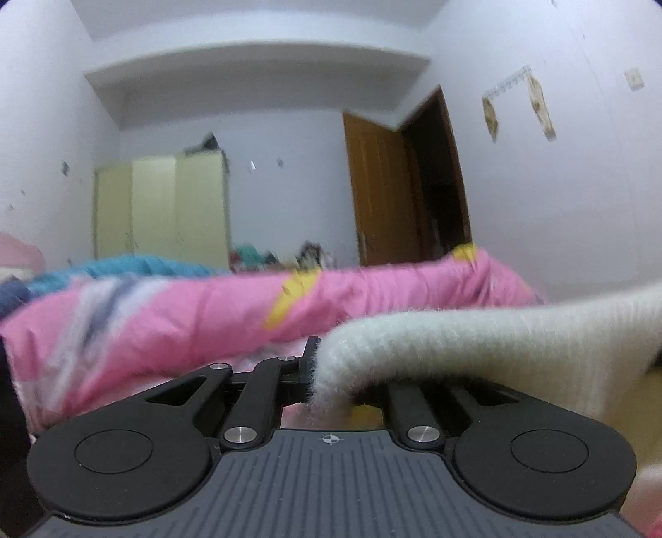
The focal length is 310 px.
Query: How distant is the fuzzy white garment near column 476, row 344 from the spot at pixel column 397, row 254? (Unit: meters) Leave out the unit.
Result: 2.50
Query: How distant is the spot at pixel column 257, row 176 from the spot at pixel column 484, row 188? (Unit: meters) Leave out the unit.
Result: 1.79
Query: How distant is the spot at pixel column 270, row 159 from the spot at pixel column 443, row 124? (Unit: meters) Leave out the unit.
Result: 1.47
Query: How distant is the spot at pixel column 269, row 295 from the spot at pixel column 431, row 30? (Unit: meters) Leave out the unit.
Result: 2.63
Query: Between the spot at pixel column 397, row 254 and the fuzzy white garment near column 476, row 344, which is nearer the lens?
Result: fuzzy white garment near column 476, row 344
